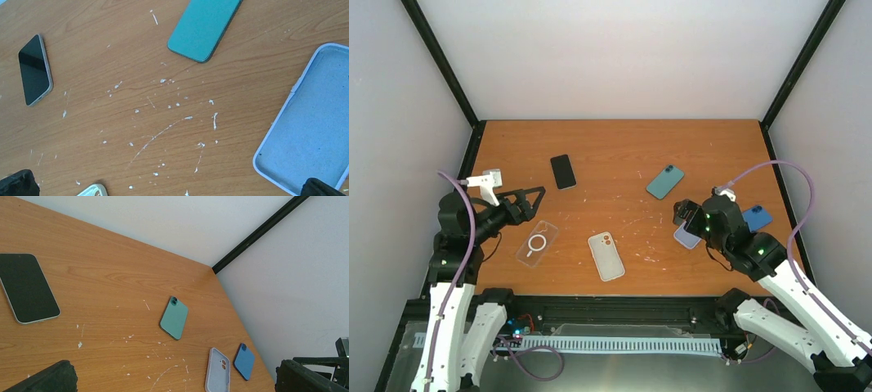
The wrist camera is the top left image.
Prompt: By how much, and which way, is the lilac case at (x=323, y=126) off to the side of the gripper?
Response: 149 mm to the right

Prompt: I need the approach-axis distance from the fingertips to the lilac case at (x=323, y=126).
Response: 147 mm

